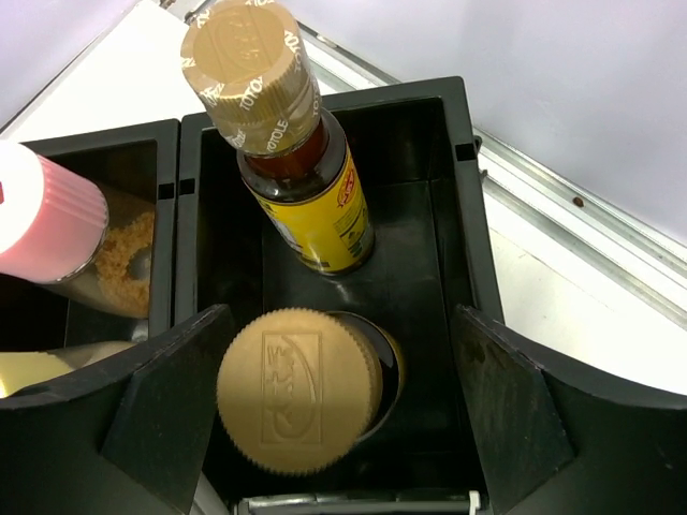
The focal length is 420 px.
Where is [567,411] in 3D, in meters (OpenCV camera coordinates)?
(0.039, 0.027, 0.072)

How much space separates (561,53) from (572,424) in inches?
7.38

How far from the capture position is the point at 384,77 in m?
0.302

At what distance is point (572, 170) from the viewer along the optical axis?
254 millimetres

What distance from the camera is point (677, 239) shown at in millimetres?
238

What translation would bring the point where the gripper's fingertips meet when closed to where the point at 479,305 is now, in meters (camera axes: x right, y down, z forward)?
(0.048, -0.004, -0.004)

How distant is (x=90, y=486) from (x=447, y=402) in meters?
0.172

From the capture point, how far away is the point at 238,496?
0.571 feet

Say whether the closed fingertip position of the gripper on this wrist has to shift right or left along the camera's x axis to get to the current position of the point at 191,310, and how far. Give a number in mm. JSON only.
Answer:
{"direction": "left", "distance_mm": 56}

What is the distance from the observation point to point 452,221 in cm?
17.6

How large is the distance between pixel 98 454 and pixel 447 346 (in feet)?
0.572

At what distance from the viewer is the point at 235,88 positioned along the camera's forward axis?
0.292 ft

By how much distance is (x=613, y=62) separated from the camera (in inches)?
7.15

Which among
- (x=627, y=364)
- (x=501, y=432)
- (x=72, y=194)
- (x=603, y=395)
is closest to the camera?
(x=603, y=395)

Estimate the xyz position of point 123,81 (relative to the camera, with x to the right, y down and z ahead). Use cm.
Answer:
(-15.1, -12.3, 29.3)

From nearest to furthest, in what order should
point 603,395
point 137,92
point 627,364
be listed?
point 603,395
point 627,364
point 137,92

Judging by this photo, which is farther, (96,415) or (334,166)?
(334,166)

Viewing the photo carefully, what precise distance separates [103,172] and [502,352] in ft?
0.630

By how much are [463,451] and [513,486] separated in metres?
0.114

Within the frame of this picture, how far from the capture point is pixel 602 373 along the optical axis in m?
0.081

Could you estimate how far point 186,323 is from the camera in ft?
0.404

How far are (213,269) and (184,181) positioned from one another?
3.8 cm

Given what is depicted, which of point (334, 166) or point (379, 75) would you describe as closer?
point (334, 166)

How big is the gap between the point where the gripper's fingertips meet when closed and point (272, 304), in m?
0.096

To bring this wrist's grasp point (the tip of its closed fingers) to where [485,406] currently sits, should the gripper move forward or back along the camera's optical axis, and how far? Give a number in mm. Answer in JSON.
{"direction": "back", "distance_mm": 35}

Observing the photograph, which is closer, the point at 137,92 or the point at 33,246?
the point at 33,246

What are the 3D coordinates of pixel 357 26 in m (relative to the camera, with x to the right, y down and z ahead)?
(0.012, -0.157, 0.286)
